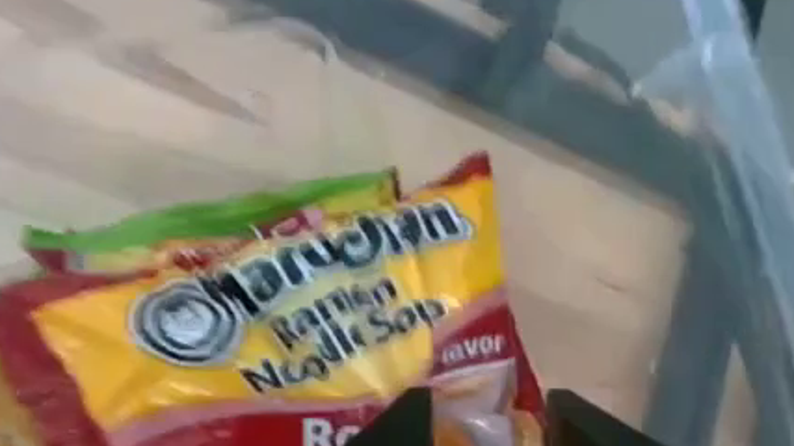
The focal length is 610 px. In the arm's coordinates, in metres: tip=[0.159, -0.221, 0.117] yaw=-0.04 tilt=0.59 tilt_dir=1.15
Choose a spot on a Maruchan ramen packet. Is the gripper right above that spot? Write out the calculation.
Maruchan ramen packet: pixel (183, 235)
Spot straight below the gripper: (438, 415)
Gap right in the picture ≈ -0.068 m
Gap up in the picture ≈ 0.053 m
Picture right, in the arm's axes = (cos(yaw), sin(yaw)) = (cos(-0.04), sin(-0.04)) = (0.999, -0.040)
Picture up, in the arm's axes = (-sin(yaw), cos(yaw)) = (0.040, 0.999)
Move = gap right × picture right + gap up × picture up = -0.068 × (0.999, -0.040) + 0.053 × (0.040, 0.999) = (-0.066, 0.056) m
Target = tip + move = (0.159, -0.221) + (-0.066, 0.056) = (0.093, -0.165) m
Distance to move = √((-0.066)² + 0.056²) = 0.087 m
Lined up (within 0.02 m)? 0.087 ≥ 0.02, so no
